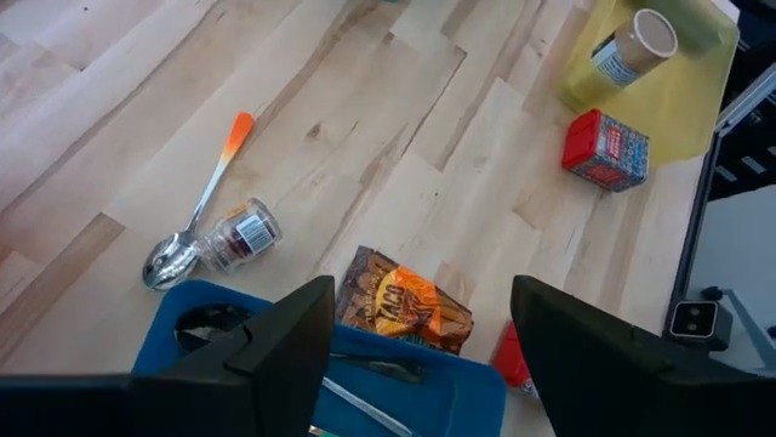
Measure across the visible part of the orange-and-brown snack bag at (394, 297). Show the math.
Real span ≈ 11.6 cm
Endpoints: (343, 281), (471, 322)
Span in the image = sqrt((471 - 343)^2 + (322 - 281)^2) = 134 px
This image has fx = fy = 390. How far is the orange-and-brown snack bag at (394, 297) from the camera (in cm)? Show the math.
Depth = focal length * real span / span in the image = 390 * 11.6 / 134 = 33.8 cm
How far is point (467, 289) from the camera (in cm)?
38.5
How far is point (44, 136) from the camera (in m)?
0.304
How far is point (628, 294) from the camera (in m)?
0.447
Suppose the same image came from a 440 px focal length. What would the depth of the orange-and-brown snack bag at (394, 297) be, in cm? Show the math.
Depth = focal length * real span / span in the image = 440 * 11.6 / 134 = 38.1 cm
